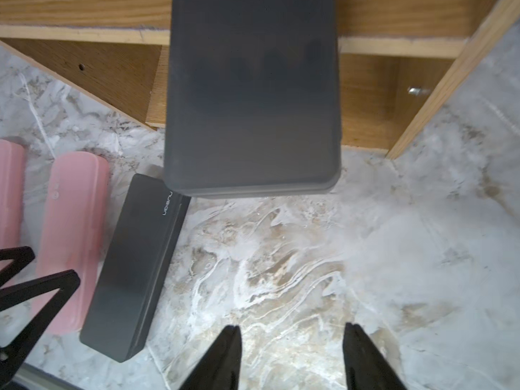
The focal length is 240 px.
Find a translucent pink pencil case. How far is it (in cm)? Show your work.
Position in the image: (79, 174)
Endpoints: (41, 239), (100, 246)
Size in the image = sqrt((100 - 41)**2 + (246 - 239)**2) = 59 px
Physical size ~ 8.0 cm
Depth = focal length * physical size / size in the image = 240 * 8.0 / 59 = 32.5 cm
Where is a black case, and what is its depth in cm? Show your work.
Position in the image: (122, 309)
Endpoints: (105, 259), (164, 279)
Size in the image = sqrt((164 - 105)**2 + (279 - 259)**2) = 62 px
Physical size ~ 7.5 cm
Depth = focal length * physical size / size in the image = 240 * 7.5 / 62 = 29.0 cm
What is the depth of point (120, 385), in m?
0.292
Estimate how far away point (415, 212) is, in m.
0.261
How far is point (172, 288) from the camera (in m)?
0.295
